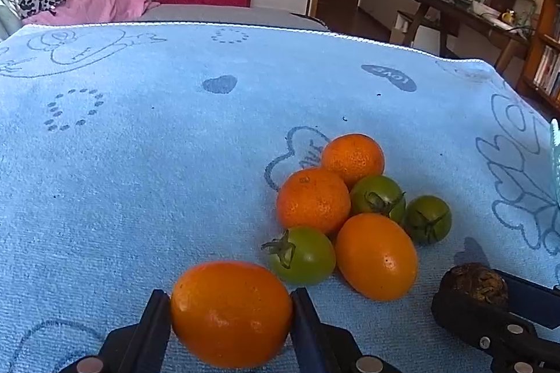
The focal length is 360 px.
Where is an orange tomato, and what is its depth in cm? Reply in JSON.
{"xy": [231, 309], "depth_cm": 10.5}
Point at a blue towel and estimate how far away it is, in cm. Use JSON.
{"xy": [87, 164], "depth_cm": 21.4}
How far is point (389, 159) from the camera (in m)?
0.248
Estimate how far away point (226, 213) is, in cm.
19.6
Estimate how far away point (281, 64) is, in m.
0.358
